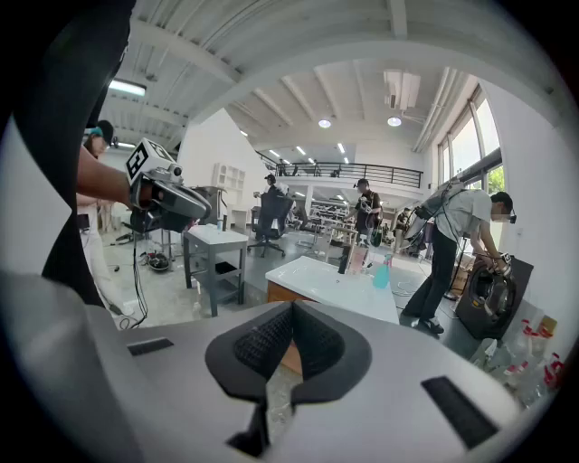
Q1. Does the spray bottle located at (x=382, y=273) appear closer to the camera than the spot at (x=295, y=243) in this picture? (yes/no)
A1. yes

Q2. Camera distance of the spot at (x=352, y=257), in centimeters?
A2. 81.5 cm

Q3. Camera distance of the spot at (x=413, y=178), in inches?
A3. 184.2 in

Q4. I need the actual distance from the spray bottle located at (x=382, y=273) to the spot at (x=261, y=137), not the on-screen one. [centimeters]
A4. 1022.1 cm

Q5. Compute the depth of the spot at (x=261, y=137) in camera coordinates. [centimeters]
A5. 804.1 cm

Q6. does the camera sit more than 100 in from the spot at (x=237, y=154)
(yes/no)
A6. yes

